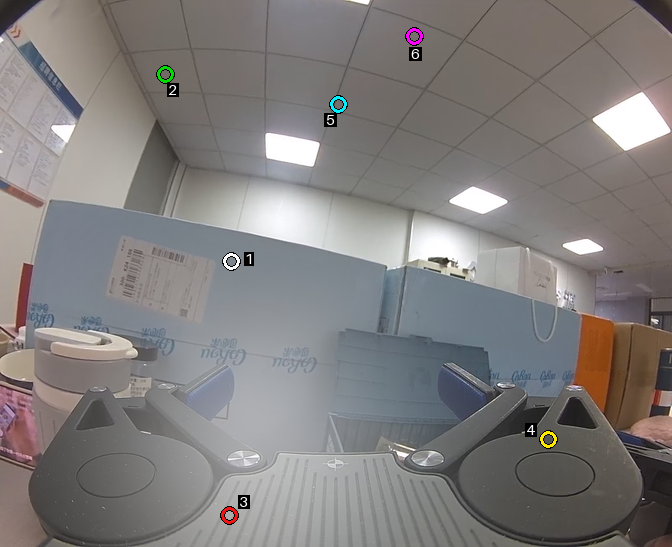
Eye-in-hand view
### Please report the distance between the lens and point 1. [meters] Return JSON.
{"value_m": 0.346}

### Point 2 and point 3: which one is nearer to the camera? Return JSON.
{"value": "point 3"}

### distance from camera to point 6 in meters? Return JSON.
{"value_m": 1.394}

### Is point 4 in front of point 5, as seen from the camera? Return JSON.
{"value": true}

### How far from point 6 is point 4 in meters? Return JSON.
{"value_m": 2.115}

